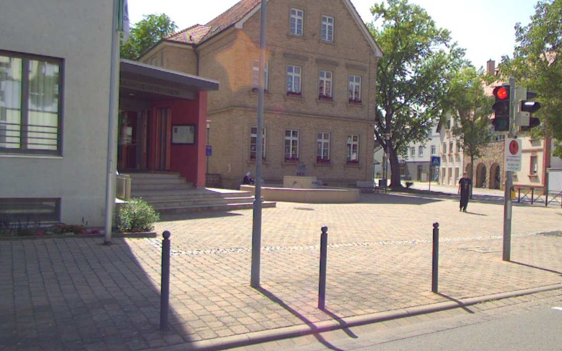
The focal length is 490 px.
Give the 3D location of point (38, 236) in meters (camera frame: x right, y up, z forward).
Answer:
(-4.17, -1.01, 8.51)

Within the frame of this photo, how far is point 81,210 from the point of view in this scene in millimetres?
10428

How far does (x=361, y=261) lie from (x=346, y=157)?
2664cm

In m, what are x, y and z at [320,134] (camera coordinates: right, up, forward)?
(2.75, 2.69, 33.51)

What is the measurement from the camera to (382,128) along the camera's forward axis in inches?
1705

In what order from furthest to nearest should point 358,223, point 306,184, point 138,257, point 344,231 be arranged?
point 306,184 → point 358,223 → point 344,231 → point 138,257

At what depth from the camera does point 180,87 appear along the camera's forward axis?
1755 centimetres

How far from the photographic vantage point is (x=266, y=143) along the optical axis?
3137 cm

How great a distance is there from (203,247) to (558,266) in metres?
6.05

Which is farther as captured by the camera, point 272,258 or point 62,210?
point 62,210

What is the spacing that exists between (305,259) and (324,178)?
84.4 feet

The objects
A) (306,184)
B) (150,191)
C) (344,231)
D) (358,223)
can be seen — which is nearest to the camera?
(344,231)

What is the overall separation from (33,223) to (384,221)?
347 inches

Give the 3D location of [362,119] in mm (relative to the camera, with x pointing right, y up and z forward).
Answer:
(5958, 3910, 35030)

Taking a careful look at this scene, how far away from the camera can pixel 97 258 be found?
23.7 feet

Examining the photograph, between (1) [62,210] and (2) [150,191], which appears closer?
(1) [62,210]

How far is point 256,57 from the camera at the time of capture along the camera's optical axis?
6276 millimetres

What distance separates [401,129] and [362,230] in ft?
102

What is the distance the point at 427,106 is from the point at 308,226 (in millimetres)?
31734

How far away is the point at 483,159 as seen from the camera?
5473 cm

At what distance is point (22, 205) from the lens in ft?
34.1

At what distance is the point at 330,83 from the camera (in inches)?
1324

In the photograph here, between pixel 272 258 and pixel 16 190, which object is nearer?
pixel 272 258
